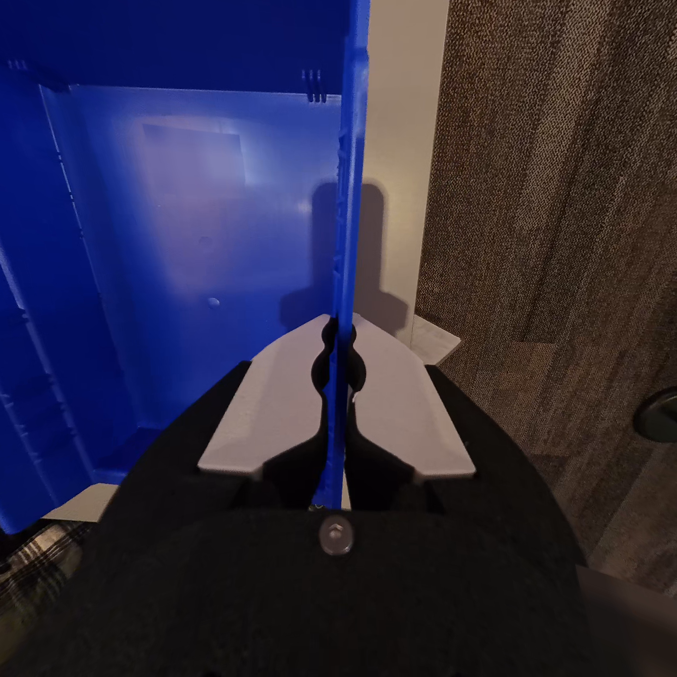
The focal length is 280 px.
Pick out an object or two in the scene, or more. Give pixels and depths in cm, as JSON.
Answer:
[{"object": "blue plastic bin", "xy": [183, 219], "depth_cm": 19.5}]

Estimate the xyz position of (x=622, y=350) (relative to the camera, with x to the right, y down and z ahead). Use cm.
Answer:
(96.9, 4.0, 97.0)

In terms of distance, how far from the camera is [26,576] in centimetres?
39.0

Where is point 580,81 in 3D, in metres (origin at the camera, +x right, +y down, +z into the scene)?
(0.603, -0.639, 0.706)

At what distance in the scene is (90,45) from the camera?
13.5cm

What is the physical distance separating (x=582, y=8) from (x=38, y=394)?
1.197m

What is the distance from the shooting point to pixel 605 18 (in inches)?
25.98

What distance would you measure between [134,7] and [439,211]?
33.78 inches

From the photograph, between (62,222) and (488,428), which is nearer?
(488,428)

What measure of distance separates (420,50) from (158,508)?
0.750ft

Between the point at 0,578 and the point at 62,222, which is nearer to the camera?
the point at 62,222

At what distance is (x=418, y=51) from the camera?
15.5 cm

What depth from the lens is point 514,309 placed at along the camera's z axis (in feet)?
3.085

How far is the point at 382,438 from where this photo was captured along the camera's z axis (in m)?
0.070

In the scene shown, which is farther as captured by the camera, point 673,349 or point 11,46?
point 673,349

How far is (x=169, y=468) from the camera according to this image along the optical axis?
0.206 feet

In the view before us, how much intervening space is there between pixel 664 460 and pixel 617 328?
26.31 inches

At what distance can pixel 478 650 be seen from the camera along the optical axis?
3.8 cm
